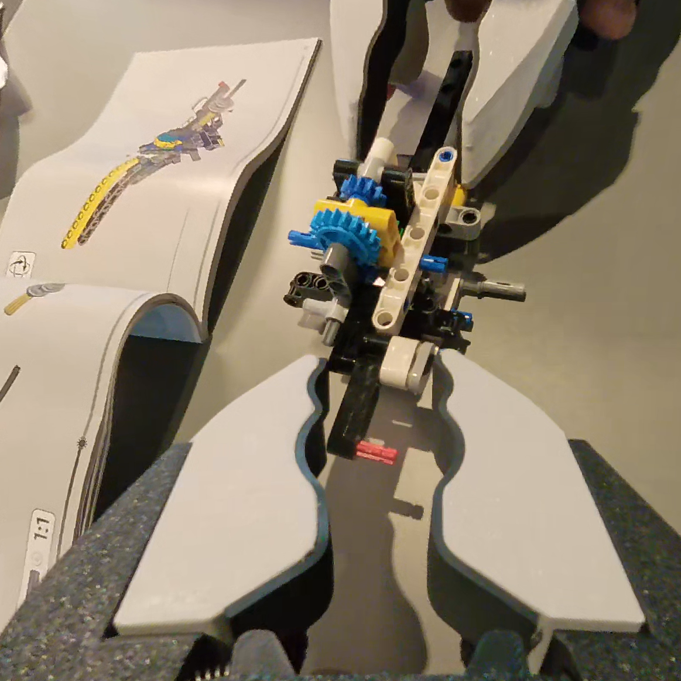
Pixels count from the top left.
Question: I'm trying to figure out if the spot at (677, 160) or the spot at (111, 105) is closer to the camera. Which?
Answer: spot at (677, 160)

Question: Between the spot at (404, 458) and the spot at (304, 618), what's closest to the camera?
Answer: spot at (304, 618)

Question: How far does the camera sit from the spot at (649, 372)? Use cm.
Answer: 14.8

